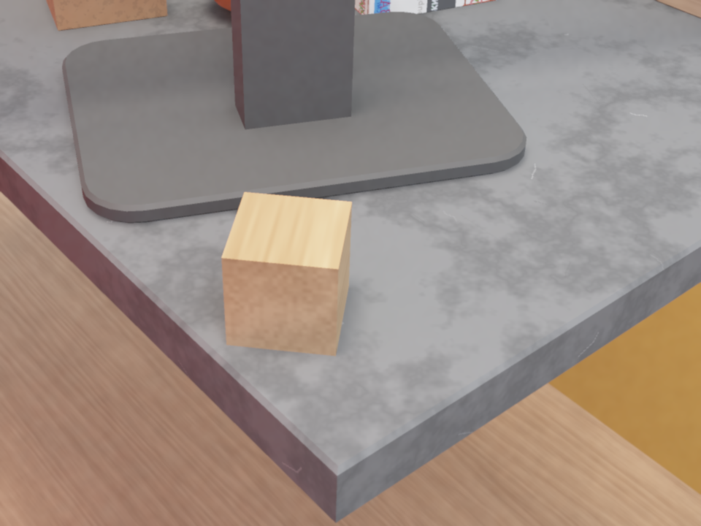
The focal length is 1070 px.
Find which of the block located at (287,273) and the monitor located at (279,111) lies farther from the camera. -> monitor
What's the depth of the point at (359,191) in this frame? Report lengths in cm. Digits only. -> 50.5
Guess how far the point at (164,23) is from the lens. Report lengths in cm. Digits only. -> 64.2
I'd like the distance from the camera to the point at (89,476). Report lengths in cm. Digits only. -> 141.4
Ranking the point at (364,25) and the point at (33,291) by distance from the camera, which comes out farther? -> point at (33,291)
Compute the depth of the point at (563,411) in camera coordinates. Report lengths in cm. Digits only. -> 153.4
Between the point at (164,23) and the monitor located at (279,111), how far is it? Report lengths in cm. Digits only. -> 15.3
